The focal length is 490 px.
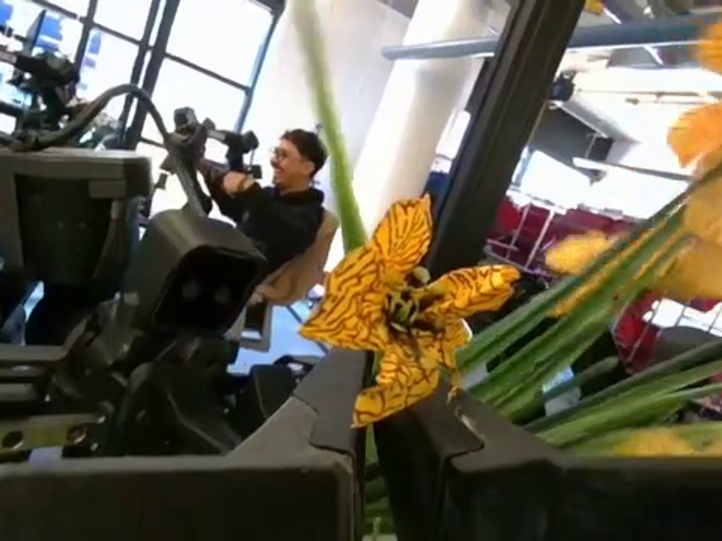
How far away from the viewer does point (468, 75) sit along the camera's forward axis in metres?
4.480

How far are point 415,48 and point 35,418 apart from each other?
445.6cm

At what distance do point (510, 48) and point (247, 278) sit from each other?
0.228 meters

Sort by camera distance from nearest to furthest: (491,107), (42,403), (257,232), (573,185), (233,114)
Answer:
(42,403)
(491,107)
(257,232)
(233,114)
(573,185)

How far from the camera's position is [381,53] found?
428.2 cm

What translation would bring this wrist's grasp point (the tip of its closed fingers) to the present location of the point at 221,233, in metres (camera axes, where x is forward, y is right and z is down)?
(0.109, -0.065, -0.037)

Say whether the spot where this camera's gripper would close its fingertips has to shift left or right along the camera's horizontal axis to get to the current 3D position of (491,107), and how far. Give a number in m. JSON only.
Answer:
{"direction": "right", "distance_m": 0.082}

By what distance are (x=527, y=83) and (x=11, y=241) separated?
0.314m

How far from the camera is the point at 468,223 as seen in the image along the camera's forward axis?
0.336 meters

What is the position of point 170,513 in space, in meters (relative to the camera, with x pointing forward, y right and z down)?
(0.034, -0.014, 0.018)

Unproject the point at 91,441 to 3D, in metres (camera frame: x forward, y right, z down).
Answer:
(0.183, -0.107, 0.068)

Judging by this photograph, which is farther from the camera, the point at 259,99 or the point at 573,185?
the point at 573,185

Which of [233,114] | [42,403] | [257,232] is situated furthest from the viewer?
[233,114]

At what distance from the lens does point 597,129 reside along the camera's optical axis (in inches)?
202.02

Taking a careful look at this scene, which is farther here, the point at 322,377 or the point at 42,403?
the point at 42,403

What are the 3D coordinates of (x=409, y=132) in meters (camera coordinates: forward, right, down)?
(4.359, 0.419, -1.214)

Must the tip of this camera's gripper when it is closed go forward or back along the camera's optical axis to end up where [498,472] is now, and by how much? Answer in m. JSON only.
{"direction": "back", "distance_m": 0.063}

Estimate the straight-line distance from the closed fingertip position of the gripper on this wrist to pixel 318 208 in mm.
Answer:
1852

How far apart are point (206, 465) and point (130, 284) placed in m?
0.201

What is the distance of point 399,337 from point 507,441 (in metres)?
0.026

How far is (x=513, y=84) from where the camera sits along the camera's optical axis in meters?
0.320

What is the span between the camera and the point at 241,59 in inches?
153.86

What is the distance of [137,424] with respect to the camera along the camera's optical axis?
179 mm

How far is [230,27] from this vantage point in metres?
3.840

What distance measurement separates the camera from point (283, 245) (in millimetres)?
1837

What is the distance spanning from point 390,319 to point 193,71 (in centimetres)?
425.0

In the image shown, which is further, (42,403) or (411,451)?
(42,403)
